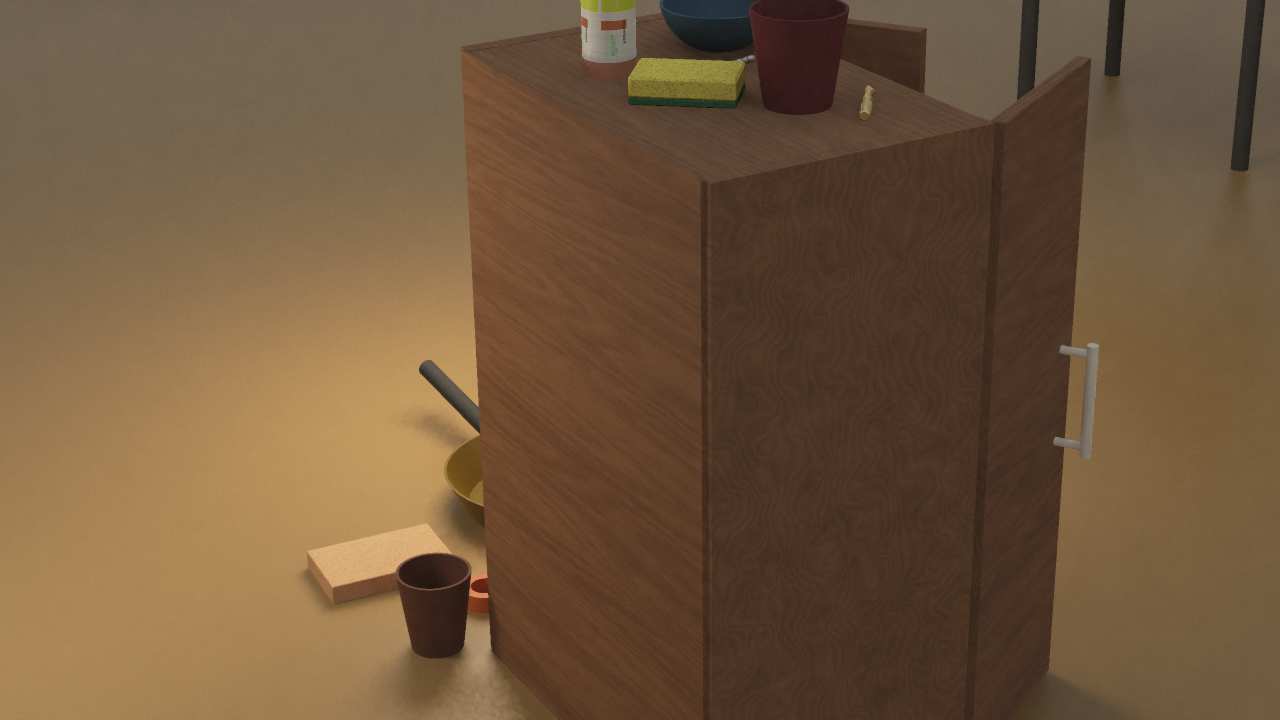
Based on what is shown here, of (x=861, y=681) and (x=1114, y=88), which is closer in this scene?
(x=861, y=681)

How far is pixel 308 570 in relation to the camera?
243.5cm

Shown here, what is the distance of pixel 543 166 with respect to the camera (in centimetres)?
191.7

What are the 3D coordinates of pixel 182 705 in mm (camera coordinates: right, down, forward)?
(-452, 342, 2192)

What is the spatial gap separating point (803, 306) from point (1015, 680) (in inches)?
21.84

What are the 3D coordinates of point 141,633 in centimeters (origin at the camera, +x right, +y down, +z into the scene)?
(-52.1, 28.6, 231.8)

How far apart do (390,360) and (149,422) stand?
33.7 cm

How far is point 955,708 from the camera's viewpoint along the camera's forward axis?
2.019 m

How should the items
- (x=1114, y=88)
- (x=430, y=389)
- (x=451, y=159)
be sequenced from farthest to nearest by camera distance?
(x=1114, y=88), (x=451, y=159), (x=430, y=389)

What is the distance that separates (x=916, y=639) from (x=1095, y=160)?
1839 millimetres

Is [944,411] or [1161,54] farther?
[1161,54]

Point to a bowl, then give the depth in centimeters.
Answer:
(710, 23), 195.5 centimeters

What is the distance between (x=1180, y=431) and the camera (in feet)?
8.906

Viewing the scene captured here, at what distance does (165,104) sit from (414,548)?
1.804 metres

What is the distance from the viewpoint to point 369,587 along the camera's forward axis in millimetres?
2377

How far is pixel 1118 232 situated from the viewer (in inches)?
131.28

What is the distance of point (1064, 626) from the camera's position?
7.552 ft

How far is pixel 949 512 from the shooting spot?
6.320 feet
